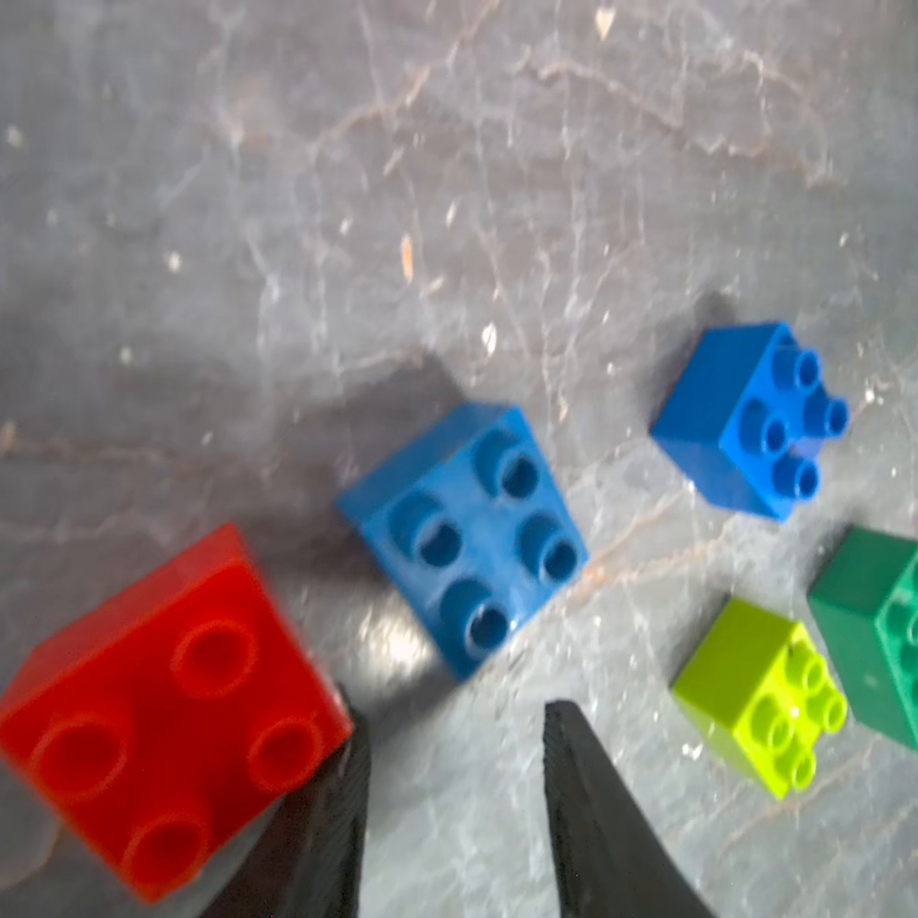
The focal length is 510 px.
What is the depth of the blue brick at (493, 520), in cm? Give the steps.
Physical span ≈ 3.0 cm
Opposite edges: (398, 587), (552, 480)
Span in the image = sqrt((552 - 398)^2 + (587 - 480)^2) = 188 px
Distance from the camera = focal length * physical span / span in the image = 510 * 3.0 / 188 = 8.1 cm
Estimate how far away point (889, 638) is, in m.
0.149
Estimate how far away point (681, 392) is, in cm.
12.3
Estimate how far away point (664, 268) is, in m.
0.121
